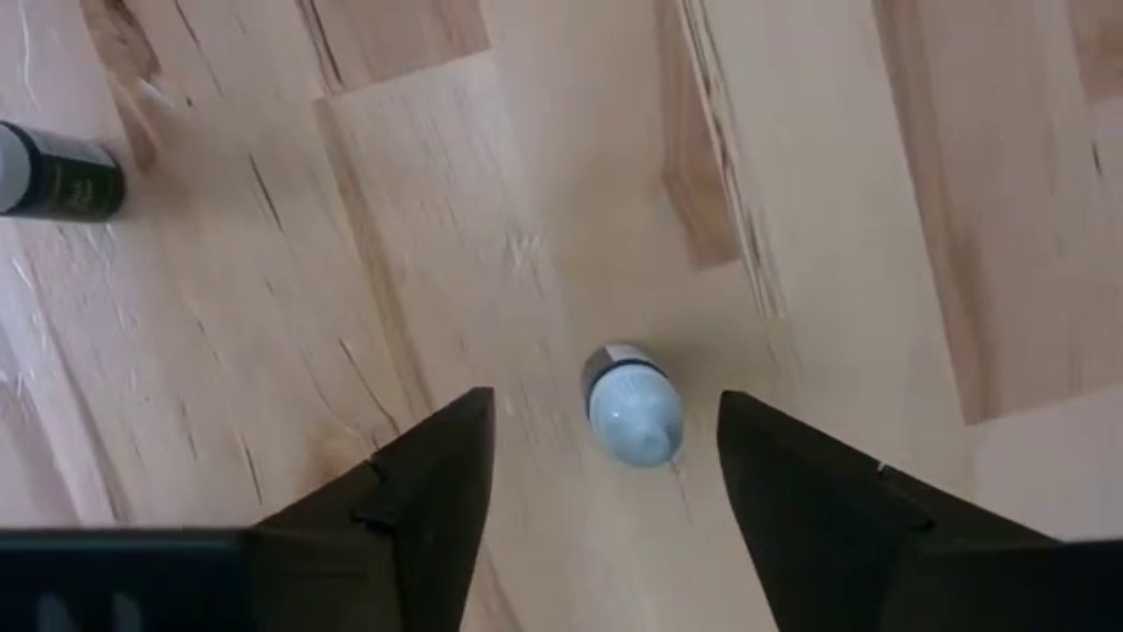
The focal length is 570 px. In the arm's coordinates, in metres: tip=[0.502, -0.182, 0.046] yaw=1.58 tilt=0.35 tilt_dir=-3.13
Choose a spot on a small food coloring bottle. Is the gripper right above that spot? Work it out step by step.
Small food coloring bottle: at (632, 404)
Where the gripper would land: (618, 420)
Gap right in the picture ≈ 0.002 m
Gap up in the picture ≈ 0.004 m
Picture right, in the arm's axes = (cos(yaw), sin(yaw)) = (cos(1.58), sin(1.58)) = (-0.009, 1.000)
Picture up, in the arm's axes = (-sin(yaw), cos(yaw)) = (-1.000, -0.009)
Move = gap right × picture right + gap up × picture up = 0.002 × (-0.009, 1.000) + 0.004 × (-1.000, -0.009) = (-0.004, 0.002) m
Goal = tip + move = (0.502, -0.182) + (-0.004, 0.002) = (0.498, -0.180) m
Length of the move = √((-0.004)² + 0.002²) = 0.004 m
Lined up (within 0.02 m)? 0.004 < 0.02, so yes
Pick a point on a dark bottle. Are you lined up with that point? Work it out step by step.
Dark bottle: at (53, 176)
Where the gripper would land: (618, 420)
Gap right in the picture ≈ -0.115 m
Gap up in the picture ≈ 0.050 m
Picture right, in the arm's axes = (cos(yaw), sin(yaw)) = (cos(1.58), sin(1.58)) = (-0.009, 1.000)
Picture up, in the arm's axes = (-sin(yaw), cos(yaw)) = (-1.000, -0.009)
Move = gap right × picture right + gap up × picture up = -0.115 × (-0.009, 1.000) + 0.050 × (-1.000, -0.009) = (-0.049, -0.115) m
Goal = tip + move = (0.502, -0.182) + (-0.049, -0.115) = (0.453, -0.297) m
Length of the move = √((-0.049)² + (-0.115)²) = 0.125 m
Lined up (within 0.02 m)? 0.125 ≥ 0.02, so no
